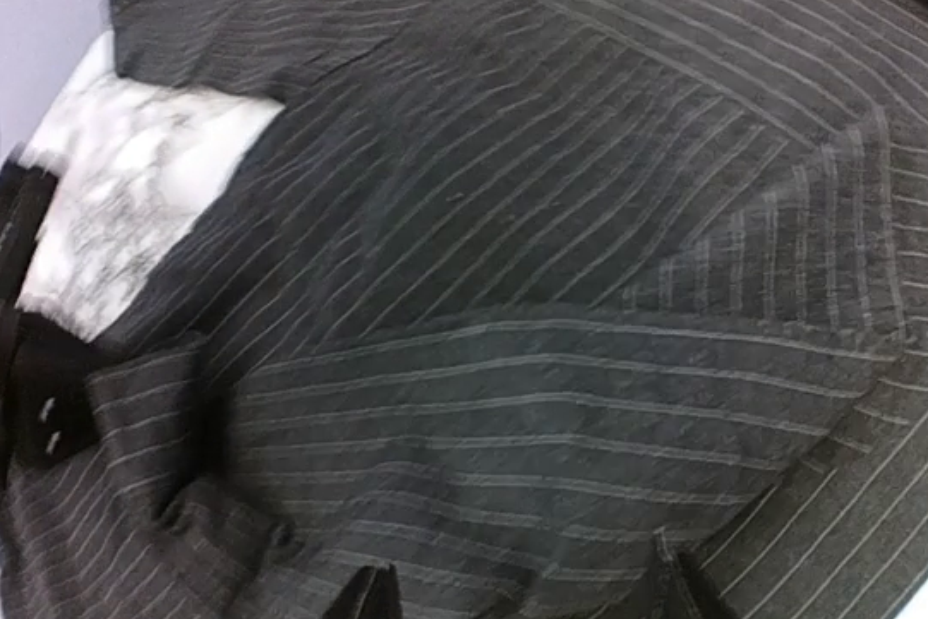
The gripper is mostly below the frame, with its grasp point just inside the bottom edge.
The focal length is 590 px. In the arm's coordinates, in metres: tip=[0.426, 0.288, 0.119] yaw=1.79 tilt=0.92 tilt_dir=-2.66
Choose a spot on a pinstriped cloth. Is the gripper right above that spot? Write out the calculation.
Pinstriped cloth: pixel (638, 225)
Spot straight below the gripper: (595, 568)
Offset right in the picture ~ 0.022 m
Offset up in the picture ~ 0.119 m
Picture right, in the arm's axes = (cos(yaw), sin(yaw)) = (cos(1.79), sin(1.79)) = (-0.217, 0.976)
Picture up, in the arm's axes = (-sin(yaw), cos(yaw)) = (-0.976, -0.217)
Move = offset right * picture right + offset up * picture up = 0.022 * (-0.217, 0.976) + 0.119 * (-0.976, -0.217) = (-0.121, -0.004) m
New position = tip + move = (0.426, 0.288) + (-0.121, -0.004) = (0.305, 0.284) m
Distance to move = sqrt((-0.121)**2 + (-0.004)**2) = 0.121 m
Lined up (within 0.02 m)? 0.121 >= 0.02, so no
